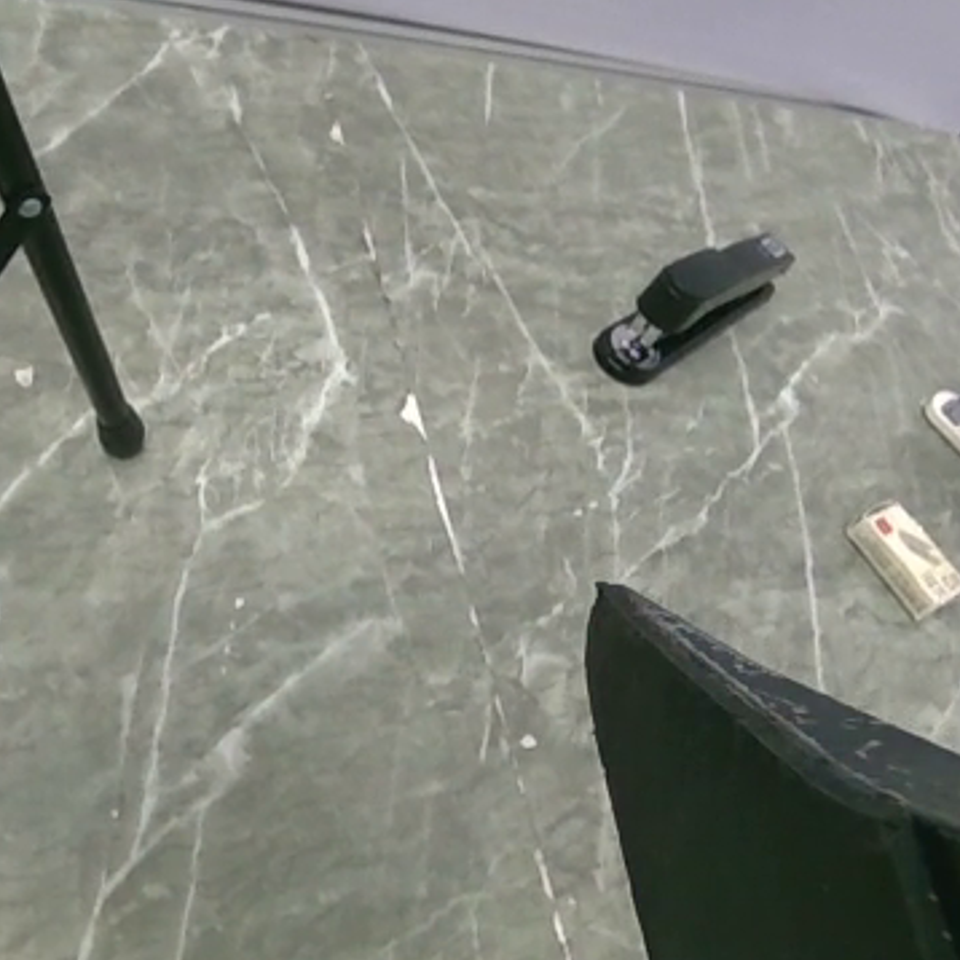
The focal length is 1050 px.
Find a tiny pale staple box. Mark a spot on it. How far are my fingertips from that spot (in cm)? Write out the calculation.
Where the fingertips would meet: pixel (284, 601), depth ≈ 14.9 cm
Tiny pale staple box: pixel (905, 556), depth ≈ 51.6 cm
Ahead = object depth - fingertip depth = 51.6 - 14.9 = 36.7 cm
Right of the fingertips ≈ 29.2 cm
Down from the fingertips ≈ 2.2 cm
Straight-line distance = √(ahead² + right² + down²) = √(36.7² + 29.2² + 2.2²) = 47.0 cm
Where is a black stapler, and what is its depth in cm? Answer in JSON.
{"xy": [714, 282], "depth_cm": 53.0}
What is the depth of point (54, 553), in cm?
40.7
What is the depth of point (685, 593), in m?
0.485
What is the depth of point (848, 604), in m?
0.511
